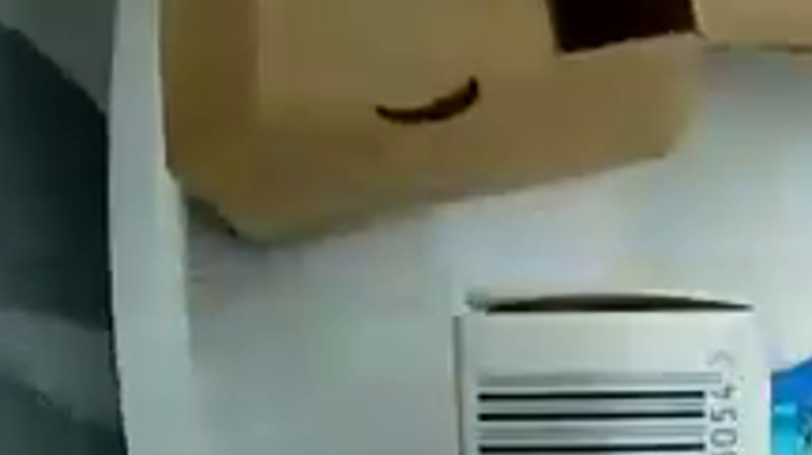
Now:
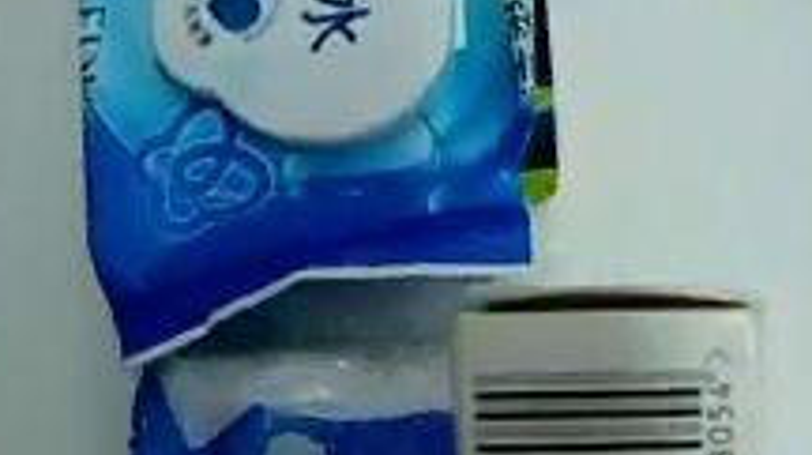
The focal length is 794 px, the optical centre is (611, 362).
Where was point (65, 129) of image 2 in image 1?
out of view
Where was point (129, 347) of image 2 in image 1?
out of view
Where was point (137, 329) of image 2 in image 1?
out of view
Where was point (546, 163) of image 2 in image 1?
out of view
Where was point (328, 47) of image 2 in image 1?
out of view
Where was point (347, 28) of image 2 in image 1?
out of view
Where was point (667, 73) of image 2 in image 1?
out of view
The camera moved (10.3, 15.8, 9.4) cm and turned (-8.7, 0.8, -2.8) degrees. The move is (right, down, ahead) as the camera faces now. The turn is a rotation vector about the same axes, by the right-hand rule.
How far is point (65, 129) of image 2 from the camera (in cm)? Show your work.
In image 1: out of view, so can't triangulate
Depth ≈ 18.1 cm
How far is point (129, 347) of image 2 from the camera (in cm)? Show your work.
In image 1: out of view, so can't triangulate
Depth ≈ 15.3 cm
